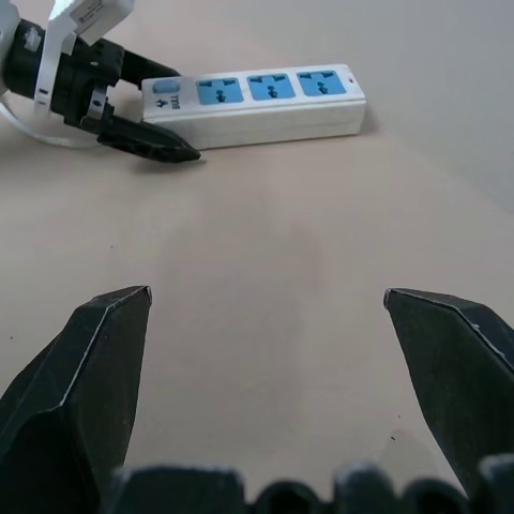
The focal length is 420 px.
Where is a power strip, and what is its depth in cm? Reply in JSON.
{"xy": [262, 106], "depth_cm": 32.0}
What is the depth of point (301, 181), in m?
0.311
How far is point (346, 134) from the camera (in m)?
0.342
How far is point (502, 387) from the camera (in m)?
0.064
